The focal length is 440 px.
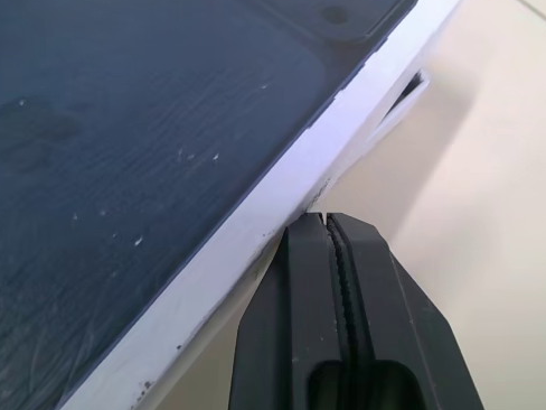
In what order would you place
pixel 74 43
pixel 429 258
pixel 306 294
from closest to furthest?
pixel 306 294 → pixel 74 43 → pixel 429 258

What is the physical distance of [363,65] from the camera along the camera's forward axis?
0.10m

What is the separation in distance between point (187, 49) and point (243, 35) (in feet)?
0.04

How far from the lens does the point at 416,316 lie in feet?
0.21

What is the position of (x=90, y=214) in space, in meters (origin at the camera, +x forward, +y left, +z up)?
(0.079, 0.033, -0.002)

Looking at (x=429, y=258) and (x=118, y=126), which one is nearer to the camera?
(x=118, y=126)

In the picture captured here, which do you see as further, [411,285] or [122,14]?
[122,14]

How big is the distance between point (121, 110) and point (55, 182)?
19 millimetres

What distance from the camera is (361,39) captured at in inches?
4.03

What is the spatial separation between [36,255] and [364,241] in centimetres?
5.6

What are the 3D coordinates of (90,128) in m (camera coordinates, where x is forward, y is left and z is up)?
(0.086, 0.035, 0.015)

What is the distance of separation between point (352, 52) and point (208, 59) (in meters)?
0.03

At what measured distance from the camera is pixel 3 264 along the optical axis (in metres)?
0.07

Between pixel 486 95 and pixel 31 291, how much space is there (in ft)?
0.55

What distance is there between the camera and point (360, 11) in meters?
0.11

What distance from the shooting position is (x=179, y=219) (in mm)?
81

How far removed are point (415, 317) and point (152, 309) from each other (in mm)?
42

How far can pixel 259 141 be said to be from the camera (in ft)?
0.29

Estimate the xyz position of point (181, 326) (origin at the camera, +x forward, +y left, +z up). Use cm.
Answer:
(7.3, 1.5, -2.0)

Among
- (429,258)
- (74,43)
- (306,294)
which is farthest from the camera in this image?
(429,258)

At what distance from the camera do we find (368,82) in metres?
0.10

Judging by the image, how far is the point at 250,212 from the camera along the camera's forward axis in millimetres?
82

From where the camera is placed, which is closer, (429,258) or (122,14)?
(122,14)
